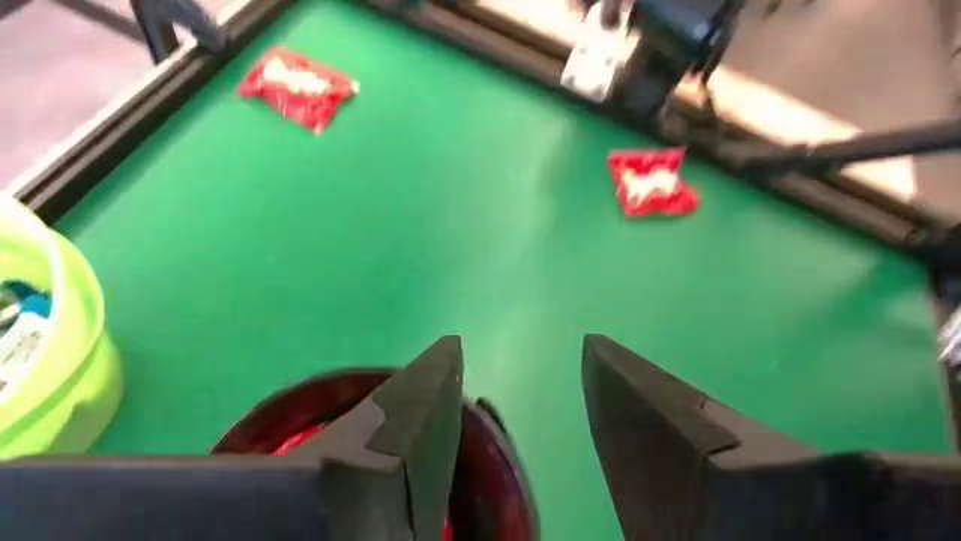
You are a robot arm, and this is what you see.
### gripper to the green bucket at (57, 408): go left or go right?
Left

### gripper to the red packet at (295, 83): go left or go right?
Left

### Based on the hand-eye camera, up or down to aim at the green bucket at (57, 408)?
Down

